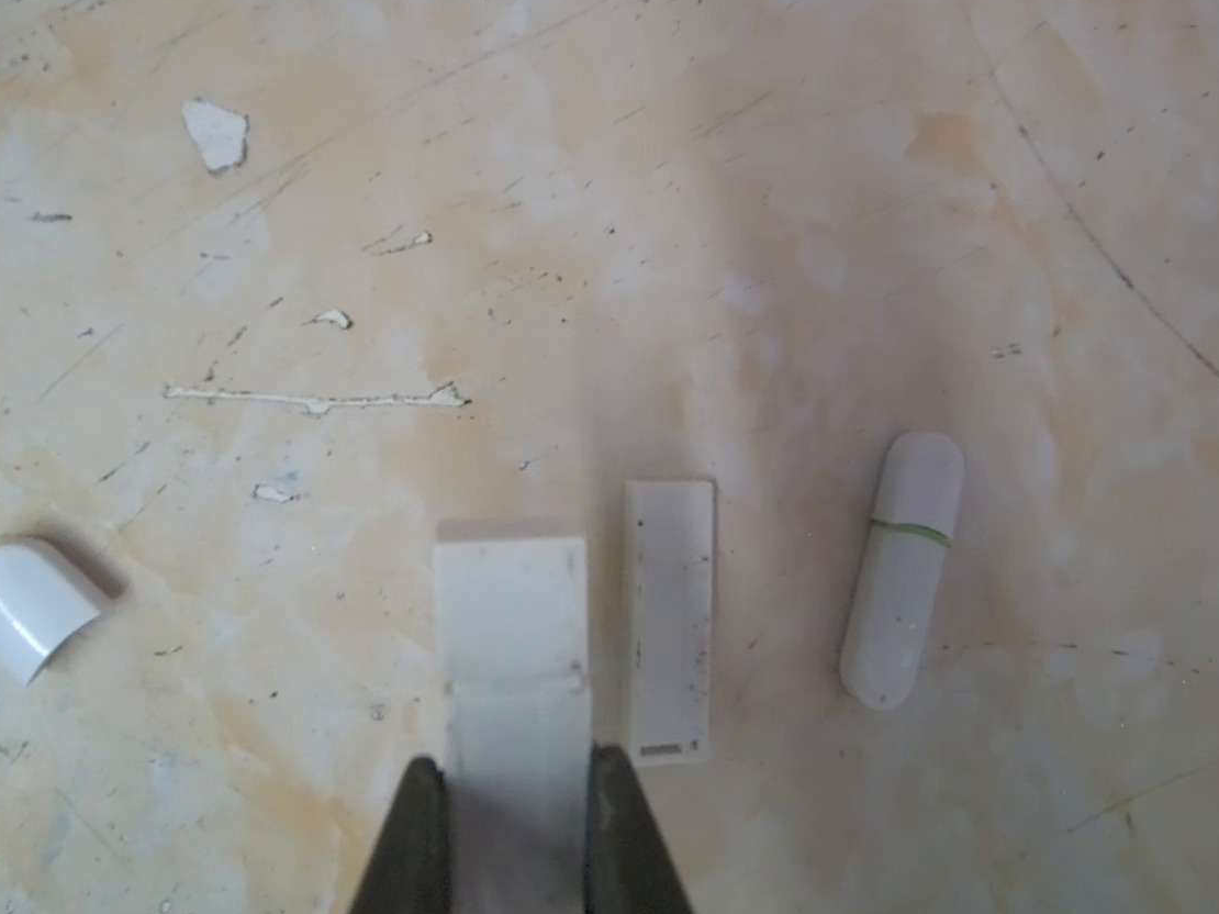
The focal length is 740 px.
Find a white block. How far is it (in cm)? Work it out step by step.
Pixel: (667, 505)
Opposite edges: (669, 481), (669, 762)
Size in the image = 762 − 481 = 281 px
True size ≈ 5.7 cm
Depth = focal length × true size ÷ size in the image = 740 × 5.7 ÷ 281 = 15.0 cm
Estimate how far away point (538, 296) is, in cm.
15.8
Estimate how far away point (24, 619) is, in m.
0.131
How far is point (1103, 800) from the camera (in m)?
0.192
